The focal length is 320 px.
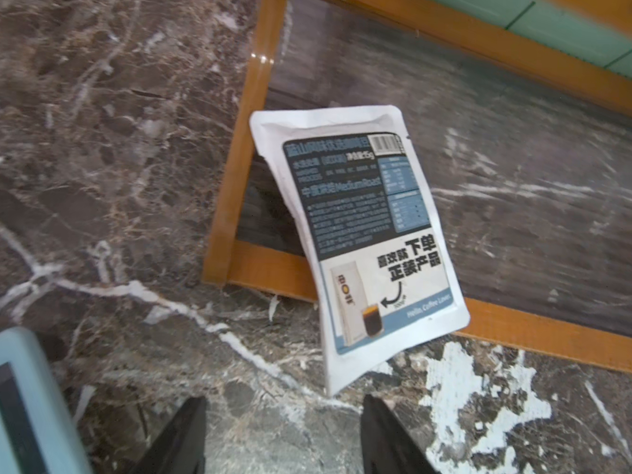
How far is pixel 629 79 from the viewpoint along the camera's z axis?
0.242 meters

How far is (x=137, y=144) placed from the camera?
16.8 cm

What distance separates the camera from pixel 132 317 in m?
0.156

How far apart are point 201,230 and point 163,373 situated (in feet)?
0.240

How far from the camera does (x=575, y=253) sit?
9.58 inches

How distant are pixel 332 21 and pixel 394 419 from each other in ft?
0.705

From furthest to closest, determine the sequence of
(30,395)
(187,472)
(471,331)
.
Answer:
(471,331)
(30,395)
(187,472)

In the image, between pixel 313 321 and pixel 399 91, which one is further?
pixel 399 91

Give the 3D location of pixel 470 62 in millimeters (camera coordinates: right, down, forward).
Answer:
(107, -115, 235)

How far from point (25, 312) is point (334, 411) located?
0.552 feet

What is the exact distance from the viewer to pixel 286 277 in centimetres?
15.9

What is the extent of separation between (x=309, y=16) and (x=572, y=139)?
210 millimetres

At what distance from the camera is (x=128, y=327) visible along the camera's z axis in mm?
155

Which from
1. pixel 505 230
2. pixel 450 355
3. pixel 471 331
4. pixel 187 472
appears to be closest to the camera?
pixel 187 472

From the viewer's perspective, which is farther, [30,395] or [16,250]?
[16,250]

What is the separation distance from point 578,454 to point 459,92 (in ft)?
0.777

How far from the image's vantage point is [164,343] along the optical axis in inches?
6.28

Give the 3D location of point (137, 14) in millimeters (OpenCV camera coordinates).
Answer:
(-106, -123, 176)

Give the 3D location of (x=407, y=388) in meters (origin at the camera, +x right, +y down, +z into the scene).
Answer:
(0.053, 0.085, 0.196)

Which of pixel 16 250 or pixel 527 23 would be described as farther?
pixel 527 23

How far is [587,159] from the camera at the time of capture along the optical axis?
257 mm

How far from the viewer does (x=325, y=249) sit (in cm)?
14.4
